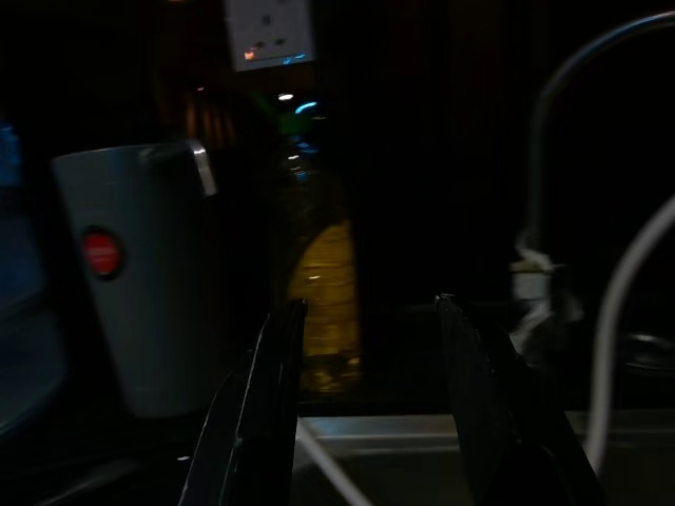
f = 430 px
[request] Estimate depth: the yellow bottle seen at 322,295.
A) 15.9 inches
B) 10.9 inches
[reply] A) 15.9 inches
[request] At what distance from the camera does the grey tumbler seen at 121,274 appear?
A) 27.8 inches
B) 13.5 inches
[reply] B) 13.5 inches
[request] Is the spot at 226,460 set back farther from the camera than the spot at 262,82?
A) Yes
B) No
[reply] B) No
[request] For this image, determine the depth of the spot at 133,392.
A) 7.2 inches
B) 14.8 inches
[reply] B) 14.8 inches
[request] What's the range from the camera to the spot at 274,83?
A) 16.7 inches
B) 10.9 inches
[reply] A) 16.7 inches
